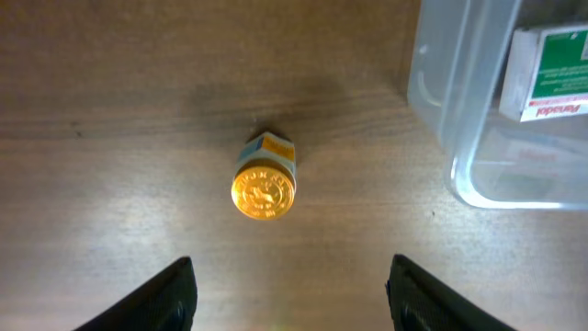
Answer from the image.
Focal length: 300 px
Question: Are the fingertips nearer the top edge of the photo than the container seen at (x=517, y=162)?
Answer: No.

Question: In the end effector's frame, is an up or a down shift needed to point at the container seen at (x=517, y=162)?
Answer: The gripper should go down.

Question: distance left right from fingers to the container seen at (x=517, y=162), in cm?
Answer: Approximately 17.2 cm to the right.

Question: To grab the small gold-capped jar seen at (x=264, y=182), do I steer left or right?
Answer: Confirmed: left.

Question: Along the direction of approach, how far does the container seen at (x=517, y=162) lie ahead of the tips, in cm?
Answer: 13.6 cm from the fingertips.

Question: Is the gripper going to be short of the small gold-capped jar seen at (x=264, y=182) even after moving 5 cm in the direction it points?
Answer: yes

